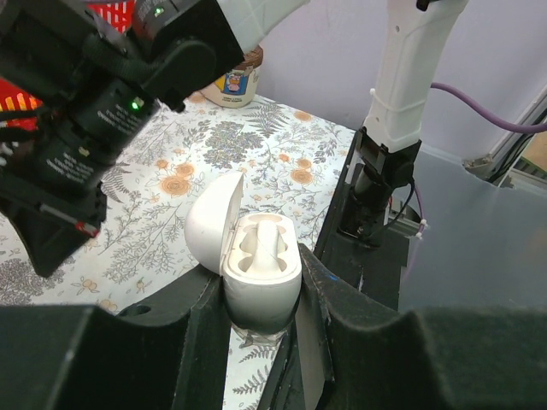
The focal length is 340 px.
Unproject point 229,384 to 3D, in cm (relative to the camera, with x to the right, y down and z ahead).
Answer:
(-0.7, 3.5, 6.6)

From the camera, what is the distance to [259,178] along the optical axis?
22.70 inches

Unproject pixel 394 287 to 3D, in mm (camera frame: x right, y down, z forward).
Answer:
(179, 111, 469)

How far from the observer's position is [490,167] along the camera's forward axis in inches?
28.39

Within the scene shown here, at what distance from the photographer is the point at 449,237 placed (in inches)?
22.46

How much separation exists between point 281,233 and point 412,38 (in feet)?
1.054

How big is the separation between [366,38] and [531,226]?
0.492 meters

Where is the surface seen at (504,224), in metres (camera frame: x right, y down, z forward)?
(0.449, 0.030, 0.625)

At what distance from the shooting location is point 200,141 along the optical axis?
61.6cm

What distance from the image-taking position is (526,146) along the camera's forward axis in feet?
2.173

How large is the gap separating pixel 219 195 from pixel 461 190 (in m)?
0.705

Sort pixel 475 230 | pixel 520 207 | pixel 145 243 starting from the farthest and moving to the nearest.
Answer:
pixel 520 207 > pixel 475 230 > pixel 145 243

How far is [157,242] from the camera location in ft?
1.458

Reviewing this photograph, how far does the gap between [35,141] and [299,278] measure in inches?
10.18

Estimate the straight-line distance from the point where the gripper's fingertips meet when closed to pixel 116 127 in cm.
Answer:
17.4

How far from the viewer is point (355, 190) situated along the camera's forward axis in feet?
1.830

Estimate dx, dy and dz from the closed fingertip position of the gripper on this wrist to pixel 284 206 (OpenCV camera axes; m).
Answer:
(0.029, -0.021, 0.390)

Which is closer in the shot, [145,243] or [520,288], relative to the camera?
[145,243]

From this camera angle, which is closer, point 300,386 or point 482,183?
point 300,386

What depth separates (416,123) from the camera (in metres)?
0.434

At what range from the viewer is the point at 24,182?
244mm

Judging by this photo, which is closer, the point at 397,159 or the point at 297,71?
the point at 397,159

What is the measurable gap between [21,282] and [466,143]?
33.28 inches

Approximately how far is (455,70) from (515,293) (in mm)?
434

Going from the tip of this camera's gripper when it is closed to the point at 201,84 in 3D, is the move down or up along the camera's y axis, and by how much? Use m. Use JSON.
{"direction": "up", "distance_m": 0.108}

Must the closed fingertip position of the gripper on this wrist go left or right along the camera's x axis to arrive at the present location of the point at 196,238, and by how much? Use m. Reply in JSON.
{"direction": "left", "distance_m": 0.019}

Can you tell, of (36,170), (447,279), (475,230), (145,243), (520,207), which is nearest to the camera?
(36,170)
